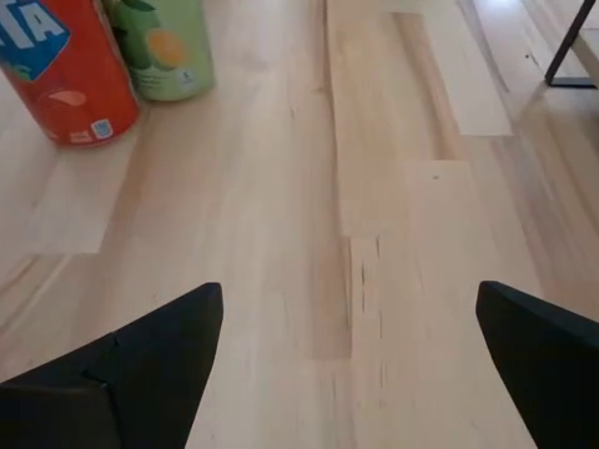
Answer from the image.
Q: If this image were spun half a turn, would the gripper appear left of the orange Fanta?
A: yes
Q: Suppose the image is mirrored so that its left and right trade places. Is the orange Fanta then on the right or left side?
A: right
